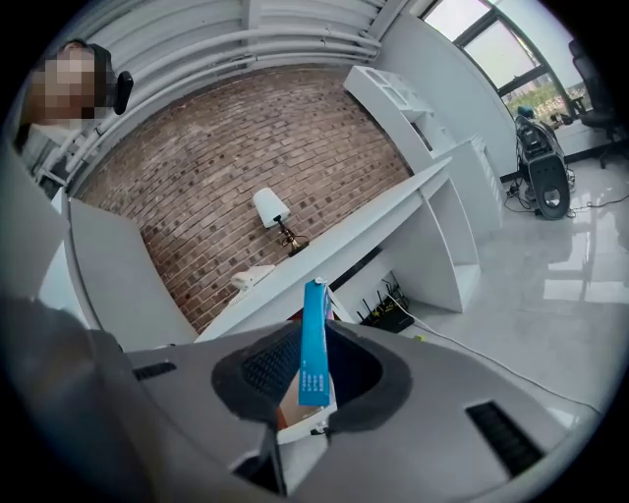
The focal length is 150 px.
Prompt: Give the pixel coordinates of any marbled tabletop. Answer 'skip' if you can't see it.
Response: skip

Prompt: box visible? Yes or no?
Response: yes

Prompt: I want to know how far the spot at pixel (344,212) is from the camera.
Response: ~100.5 centimeters

